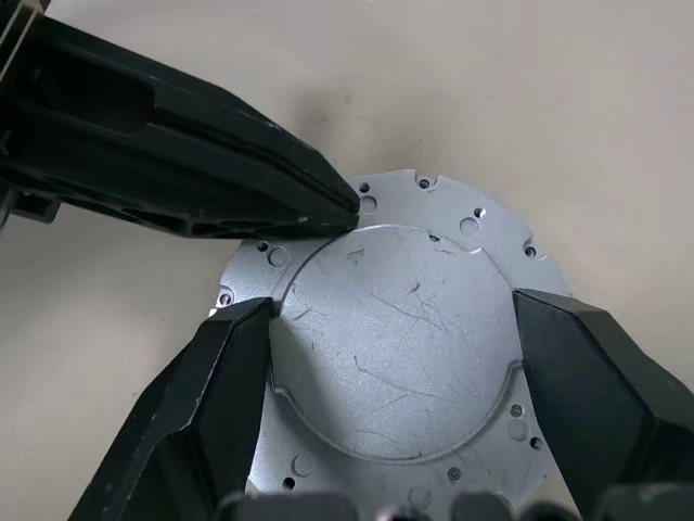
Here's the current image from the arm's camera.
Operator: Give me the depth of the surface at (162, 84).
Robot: 8 centimeters
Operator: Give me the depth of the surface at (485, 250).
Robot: 10 centimeters
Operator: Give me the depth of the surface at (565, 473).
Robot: 8 centimeters
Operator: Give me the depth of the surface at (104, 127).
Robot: 7 centimeters
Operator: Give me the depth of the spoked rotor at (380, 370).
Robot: 9 centimeters
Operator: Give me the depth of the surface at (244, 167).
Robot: 8 centimeters
